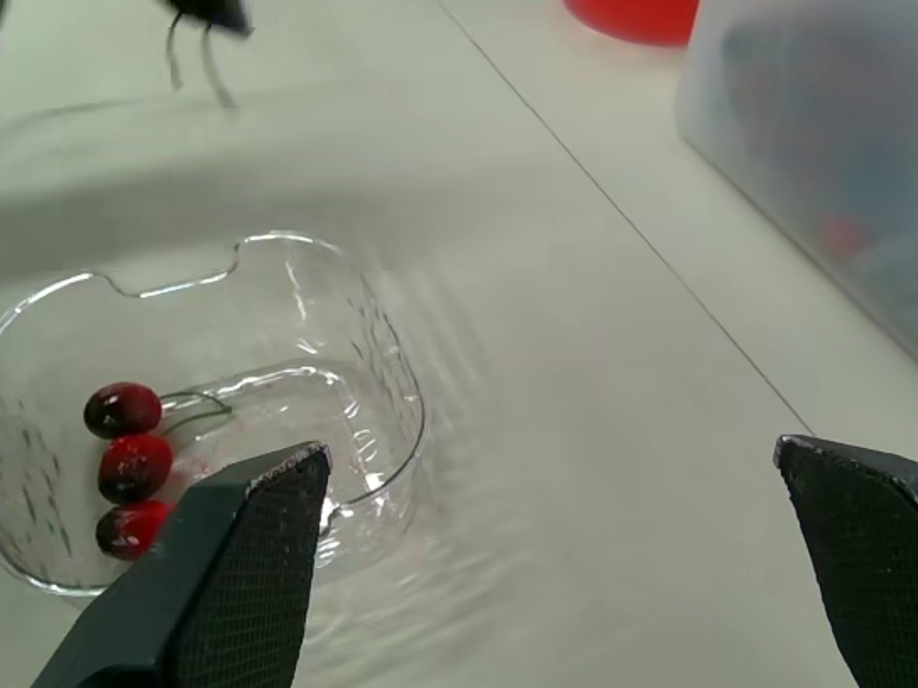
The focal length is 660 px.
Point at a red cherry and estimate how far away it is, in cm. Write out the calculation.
Pixel: (136, 464)
Edge pixels: (135, 436), (135, 501)
Span in pixels = 501 - 436 = 65 px
Physical span ≈ 2.9 cm
Depth = focal length × physical span / span in pixels = 660 × 2.9 / 65 = 29.4 cm
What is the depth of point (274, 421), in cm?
33.5
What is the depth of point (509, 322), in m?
0.386
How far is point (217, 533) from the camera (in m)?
0.066
